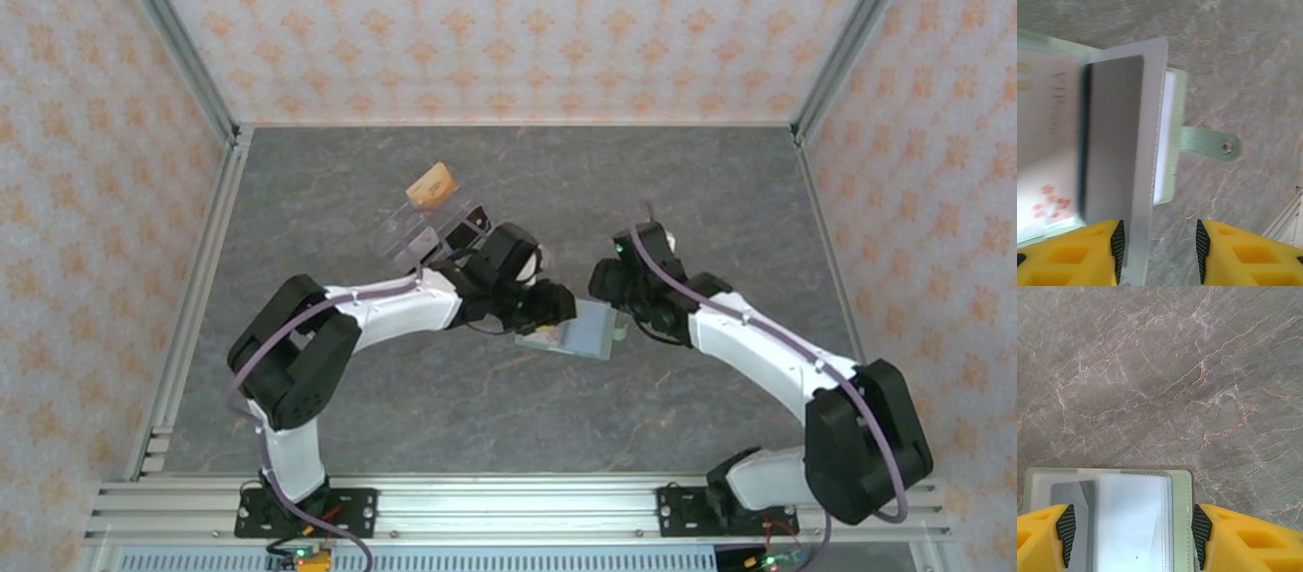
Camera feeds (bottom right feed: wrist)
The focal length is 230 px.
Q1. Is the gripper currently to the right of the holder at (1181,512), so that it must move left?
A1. no

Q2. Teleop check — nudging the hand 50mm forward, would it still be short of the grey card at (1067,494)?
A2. yes

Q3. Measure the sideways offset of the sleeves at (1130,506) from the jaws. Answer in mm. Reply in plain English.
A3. Roughly 2mm left.

